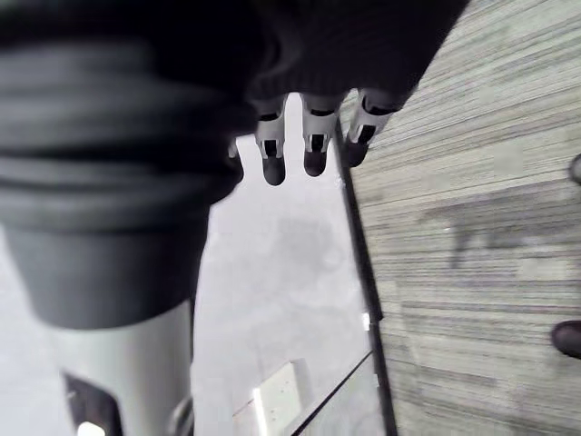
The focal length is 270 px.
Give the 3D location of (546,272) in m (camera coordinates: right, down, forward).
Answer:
(0.481, 0.082, 0.493)

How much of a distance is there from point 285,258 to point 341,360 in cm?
27.6

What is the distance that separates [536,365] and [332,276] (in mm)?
421

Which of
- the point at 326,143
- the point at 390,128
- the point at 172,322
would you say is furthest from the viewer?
the point at 390,128

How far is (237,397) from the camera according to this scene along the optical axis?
39.7cm

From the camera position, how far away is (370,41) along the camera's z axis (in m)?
0.062

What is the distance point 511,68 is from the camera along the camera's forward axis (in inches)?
19.32

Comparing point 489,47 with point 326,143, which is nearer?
point 326,143

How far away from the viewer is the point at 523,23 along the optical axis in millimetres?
471

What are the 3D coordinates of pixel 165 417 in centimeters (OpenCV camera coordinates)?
(-3.0, 4.8, 6.9)

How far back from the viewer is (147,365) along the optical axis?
0.062m

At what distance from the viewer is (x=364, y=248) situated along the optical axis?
28.46 inches

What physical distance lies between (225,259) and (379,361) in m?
0.542

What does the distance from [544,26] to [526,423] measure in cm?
74.8

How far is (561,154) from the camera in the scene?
1.518ft

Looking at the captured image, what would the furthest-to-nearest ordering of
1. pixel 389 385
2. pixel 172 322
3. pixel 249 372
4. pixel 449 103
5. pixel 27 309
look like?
pixel 389 385
pixel 449 103
pixel 249 372
pixel 27 309
pixel 172 322

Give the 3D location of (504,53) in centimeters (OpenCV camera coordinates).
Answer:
(40.7, -32.3, 49.5)

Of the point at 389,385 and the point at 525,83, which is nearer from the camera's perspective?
the point at 525,83

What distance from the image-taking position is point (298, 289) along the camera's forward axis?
1.735 ft

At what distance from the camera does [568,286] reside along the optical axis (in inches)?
18.69

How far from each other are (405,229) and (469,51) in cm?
37.7

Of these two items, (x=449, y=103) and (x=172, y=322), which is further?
(x=449, y=103)

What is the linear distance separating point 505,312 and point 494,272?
82mm
